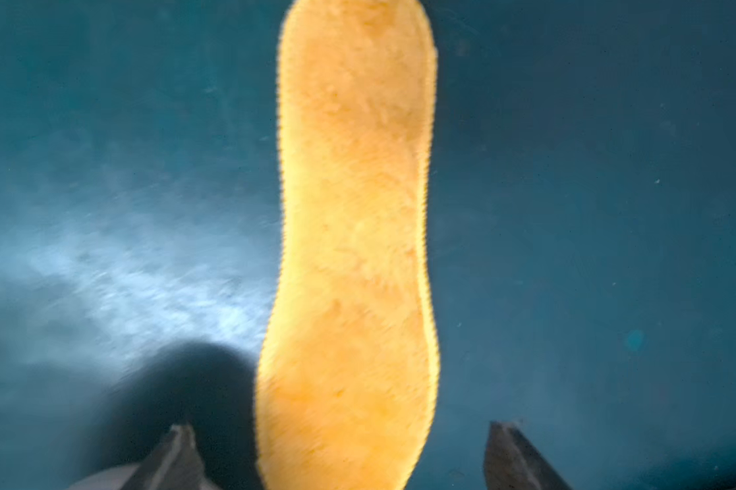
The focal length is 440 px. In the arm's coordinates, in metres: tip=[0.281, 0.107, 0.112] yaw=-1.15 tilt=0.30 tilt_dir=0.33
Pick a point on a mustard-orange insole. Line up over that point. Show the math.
Mustard-orange insole: at (350, 259)
Spot straight below the gripper: (334, 287)
Gap right in the picture ~ 0.007 m
Gap up in the picture ~ 0.012 m
Picture right, in the arm's axes = (cos(yaw), sin(yaw)) = (cos(-1.15), sin(-1.15)) = (0.408, -0.913)
Picture up, in the arm's axes = (-sin(yaw), cos(yaw)) = (0.913, 0.408)
Move = gap right * picture right + gap up * picture up = 0.007 * (0.408, -0.913) + 0.012 * (0.913, 0.408) = (0.014, -0.001) m
Target = tip + move = (0.281, 0.107) + (0.014, -0.001) = (0.295, 0.106) m
Distance to move = sqrt(0.014**2 + (-0.001)**2) = 0.014 m
Lined up before moving (within 0.02 m)? 0.014 < 0.02, so yes
